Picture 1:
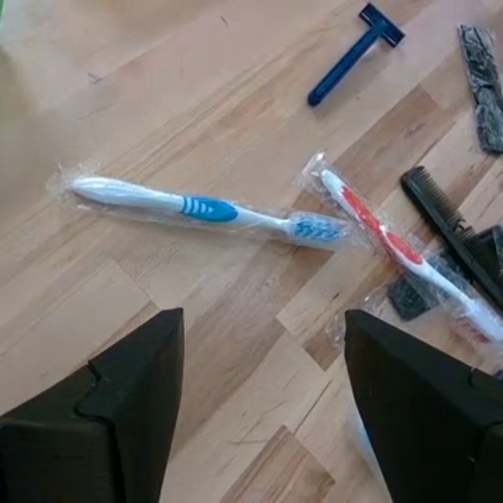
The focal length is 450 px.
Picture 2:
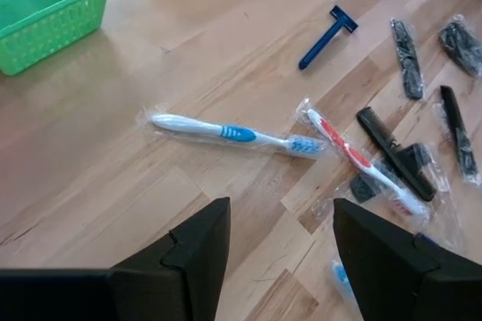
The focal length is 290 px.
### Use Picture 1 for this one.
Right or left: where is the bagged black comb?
right

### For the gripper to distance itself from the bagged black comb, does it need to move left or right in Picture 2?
left

